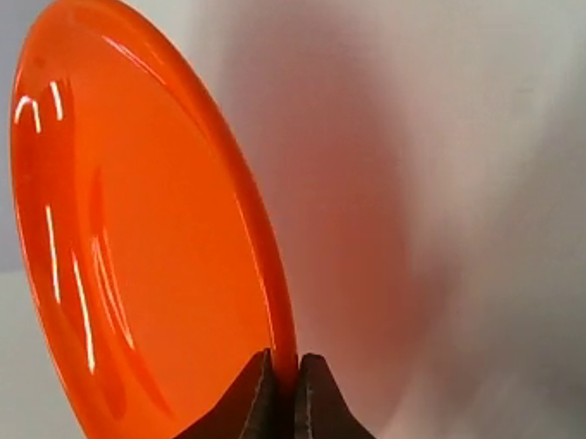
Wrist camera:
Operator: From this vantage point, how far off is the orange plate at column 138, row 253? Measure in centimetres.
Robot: The orange plate at column 138, row 253 sits about 20.3 centimetres away.
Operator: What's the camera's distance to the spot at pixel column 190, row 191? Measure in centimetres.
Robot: 17.4 centimetres.
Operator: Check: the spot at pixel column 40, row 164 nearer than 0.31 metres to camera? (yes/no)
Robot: Yes.
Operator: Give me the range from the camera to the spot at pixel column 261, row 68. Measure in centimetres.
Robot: Looks like 21.6 centimetres.
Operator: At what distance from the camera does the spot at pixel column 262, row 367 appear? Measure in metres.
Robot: The spot at pixel column 262, row 367 sits about 0.129 metres away.
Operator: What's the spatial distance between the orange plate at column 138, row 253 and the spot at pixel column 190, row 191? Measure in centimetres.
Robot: The distance is about 4.0 centimetres.
